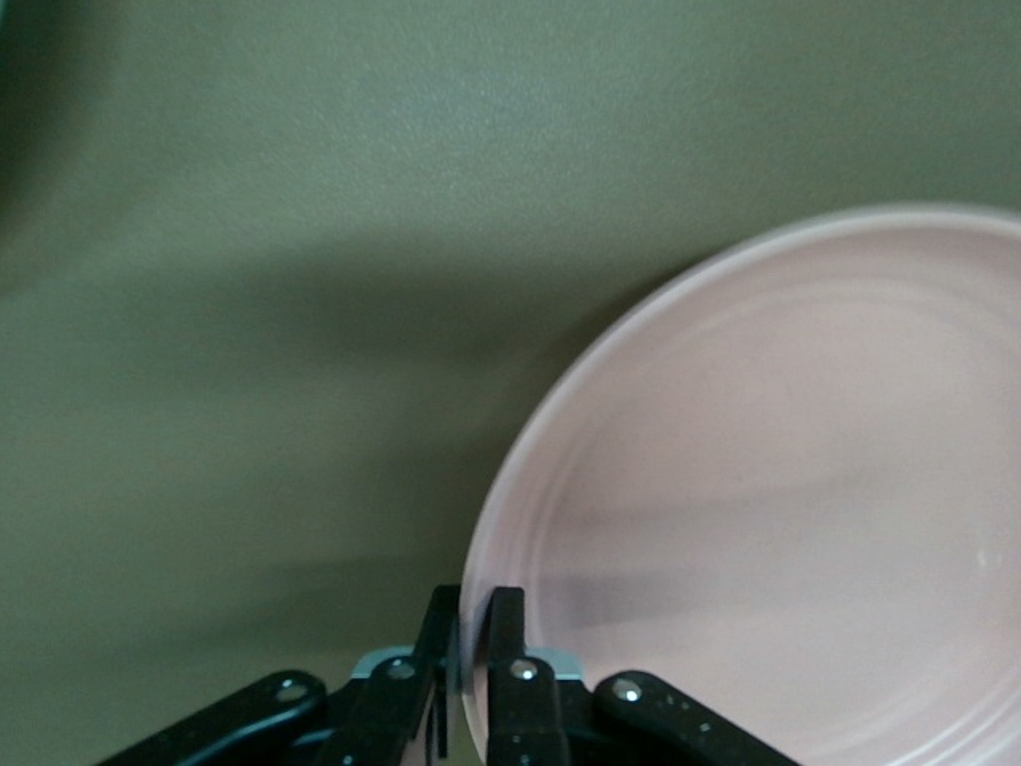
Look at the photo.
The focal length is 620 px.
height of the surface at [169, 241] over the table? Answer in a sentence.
Its height is 0 mm.
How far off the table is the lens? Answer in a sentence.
The camera is at 146 mm.
